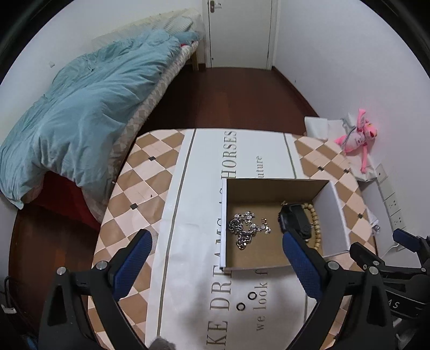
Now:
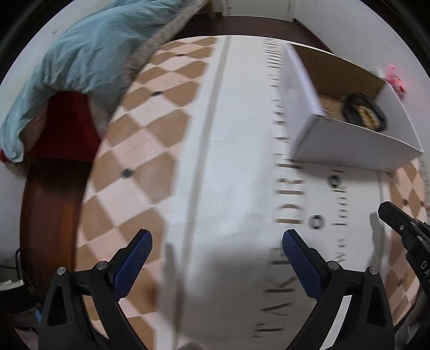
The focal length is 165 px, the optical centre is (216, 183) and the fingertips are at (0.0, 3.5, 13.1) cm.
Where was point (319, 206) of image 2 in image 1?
[243, 297]
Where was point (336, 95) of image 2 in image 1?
[277, 201]
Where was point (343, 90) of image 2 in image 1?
[284, 196]
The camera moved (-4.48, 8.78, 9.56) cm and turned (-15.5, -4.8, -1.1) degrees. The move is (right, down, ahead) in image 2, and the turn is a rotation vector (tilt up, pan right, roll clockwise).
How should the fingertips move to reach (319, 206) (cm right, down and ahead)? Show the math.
Same point in image 1: (243, 297)
Lens distortion: too large to triangulate
Depth ~ 13.4 cm
Right of the camera ~ 9.8 cm
Down from the camera ~ 2.2 cm
Offset = (right, down, depth) - fingertips = (9.8, 2.2, 13.4) - (0.0, 3.5, 13.1) = (9.8, -1.3, 0.3) cm
Would closing now pinch that exact spot? no
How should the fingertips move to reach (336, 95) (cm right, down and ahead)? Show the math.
Same point in image 1: (277, 201)
Lens distortion: too large to triangulate
Depth ~ 16.7 cm
Right of the camera ~ 17.4 cm
Down from the camera ~ -12.7 cm
Offset = (right, down, depth) - fingertips = (17.4, -12.7, 16.7) - (0.0, 3.5, 13.1) = (17.4, -16.2, 3.6) cm
Would closing now pinch that exact spot? no
